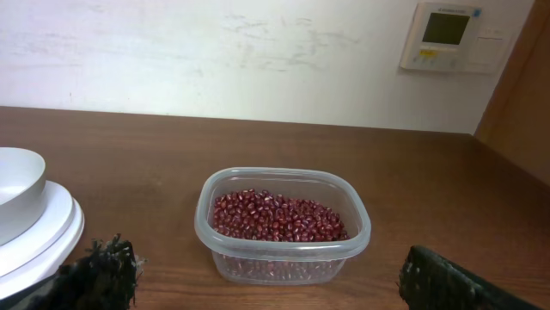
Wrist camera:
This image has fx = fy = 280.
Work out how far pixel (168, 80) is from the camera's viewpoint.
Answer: 56.9 centimeters
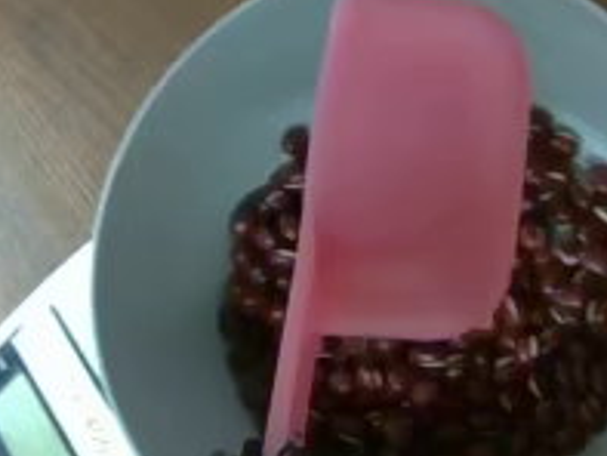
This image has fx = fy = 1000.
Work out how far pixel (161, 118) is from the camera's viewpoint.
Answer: 21.0 centimeters
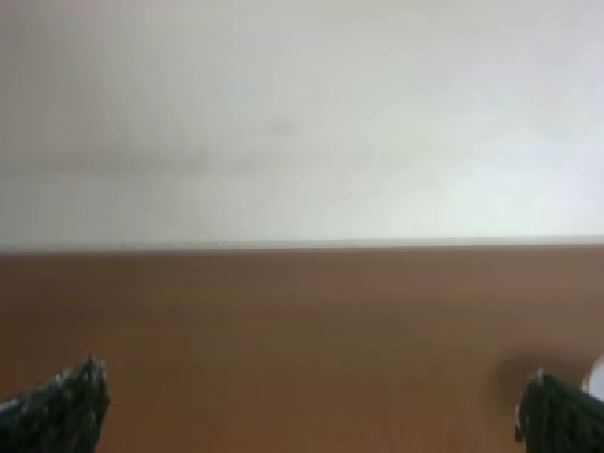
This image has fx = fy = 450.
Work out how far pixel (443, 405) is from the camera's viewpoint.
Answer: 33.4 centimeters
